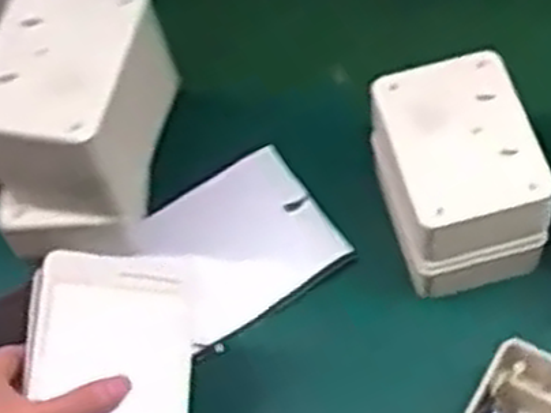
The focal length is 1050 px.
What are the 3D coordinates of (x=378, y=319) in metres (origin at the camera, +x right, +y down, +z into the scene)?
(0.081, 0.090, 0.823)

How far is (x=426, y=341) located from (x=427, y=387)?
37 millimetres

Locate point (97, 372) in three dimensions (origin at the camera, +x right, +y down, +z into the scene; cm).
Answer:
(-11.2, 10.5, 67.1)

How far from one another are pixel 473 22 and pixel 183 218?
1.477 ft

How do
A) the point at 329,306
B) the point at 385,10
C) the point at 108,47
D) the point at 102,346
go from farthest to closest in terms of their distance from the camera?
the point at 385,10 > the point at 329,306 > the point at 108,47 > the point at 102,346

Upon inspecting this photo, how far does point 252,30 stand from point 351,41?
114 mm

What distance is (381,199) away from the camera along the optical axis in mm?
852

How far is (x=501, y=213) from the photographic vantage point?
740 millimetres

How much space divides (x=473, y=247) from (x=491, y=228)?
0.02m

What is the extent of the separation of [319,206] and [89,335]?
0.25 meters

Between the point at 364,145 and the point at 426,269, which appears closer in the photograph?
the point at 426,269

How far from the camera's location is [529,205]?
29.01 inches

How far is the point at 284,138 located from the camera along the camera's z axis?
2.958 feet

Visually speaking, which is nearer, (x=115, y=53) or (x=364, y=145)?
(x=115, y=53)

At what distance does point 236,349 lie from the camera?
827 mm

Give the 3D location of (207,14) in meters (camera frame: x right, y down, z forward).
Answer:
(-0.074, -0.213, 1.171)

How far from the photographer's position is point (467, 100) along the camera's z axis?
0.78 meters

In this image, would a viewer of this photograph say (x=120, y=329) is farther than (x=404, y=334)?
No

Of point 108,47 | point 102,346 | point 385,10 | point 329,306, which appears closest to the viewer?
point 102,346

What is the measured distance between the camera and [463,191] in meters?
0.74

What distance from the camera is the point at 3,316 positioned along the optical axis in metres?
0.84

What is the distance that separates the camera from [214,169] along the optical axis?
2.948ft

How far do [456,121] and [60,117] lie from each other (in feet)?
0.93
